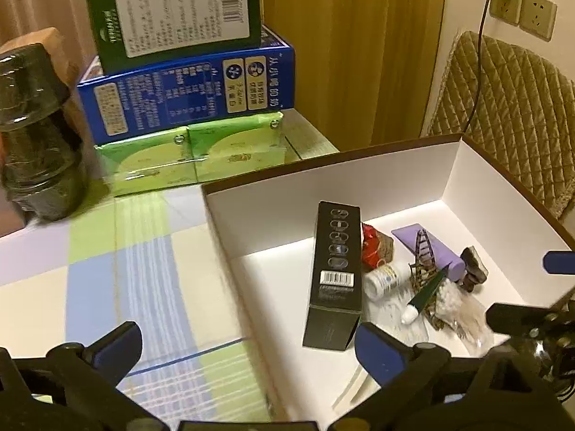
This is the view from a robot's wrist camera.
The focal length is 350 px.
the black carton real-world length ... 14.5 centimetres
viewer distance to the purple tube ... 41.9 centimetres
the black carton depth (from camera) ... 29.0 centimetres
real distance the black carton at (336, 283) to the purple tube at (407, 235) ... 18.7 centimetres
